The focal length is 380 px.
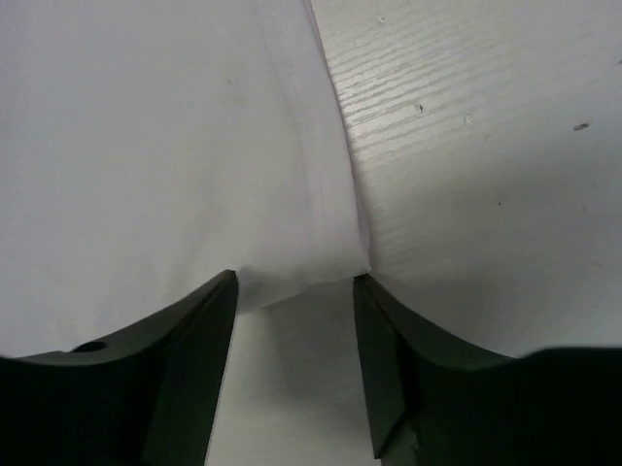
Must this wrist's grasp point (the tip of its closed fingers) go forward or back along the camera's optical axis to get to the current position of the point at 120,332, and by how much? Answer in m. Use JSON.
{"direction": "back", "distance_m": 0.063}

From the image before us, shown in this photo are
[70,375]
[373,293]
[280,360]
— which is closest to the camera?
[70,375]

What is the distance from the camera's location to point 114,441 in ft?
0.209

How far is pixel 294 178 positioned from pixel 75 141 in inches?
4.04

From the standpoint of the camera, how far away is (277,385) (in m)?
0.167

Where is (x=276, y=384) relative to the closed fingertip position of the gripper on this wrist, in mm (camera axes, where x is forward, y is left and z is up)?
(17, 9, -48)

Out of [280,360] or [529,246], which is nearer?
[529,246]

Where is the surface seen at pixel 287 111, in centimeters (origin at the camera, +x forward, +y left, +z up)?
(14.3, 0.9, 4.8)

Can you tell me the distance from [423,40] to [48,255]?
0.626 feet

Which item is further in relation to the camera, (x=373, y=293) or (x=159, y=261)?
(x=159, y=261)

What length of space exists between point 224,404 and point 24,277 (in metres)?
0.120

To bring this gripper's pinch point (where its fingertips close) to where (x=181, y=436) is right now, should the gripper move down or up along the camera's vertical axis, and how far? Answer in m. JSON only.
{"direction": "down", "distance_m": 0.030}

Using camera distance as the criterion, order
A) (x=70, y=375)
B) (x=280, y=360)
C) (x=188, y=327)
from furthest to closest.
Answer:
(x=280, y=360), (x=188, y=327), (x=70, y=375)

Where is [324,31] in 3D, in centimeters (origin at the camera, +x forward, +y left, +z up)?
(13.5, -0.5, 7.4)

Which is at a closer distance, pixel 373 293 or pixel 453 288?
pixel 373 293

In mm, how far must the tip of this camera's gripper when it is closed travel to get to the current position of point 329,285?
14

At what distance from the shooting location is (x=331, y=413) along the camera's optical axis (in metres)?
0.163

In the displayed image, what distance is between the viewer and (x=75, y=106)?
16.4cm

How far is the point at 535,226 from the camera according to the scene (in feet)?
0.429

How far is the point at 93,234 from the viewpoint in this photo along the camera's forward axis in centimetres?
17.5

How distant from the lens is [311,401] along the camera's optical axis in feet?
0.539

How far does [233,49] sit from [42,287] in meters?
0.149

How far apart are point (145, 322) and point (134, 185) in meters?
0.092

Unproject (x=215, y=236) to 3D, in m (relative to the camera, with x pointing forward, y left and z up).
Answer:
(0.160, 0.040, 0.001)

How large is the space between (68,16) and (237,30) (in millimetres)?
77

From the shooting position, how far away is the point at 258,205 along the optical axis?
0.153m

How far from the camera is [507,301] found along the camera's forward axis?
0.451ft
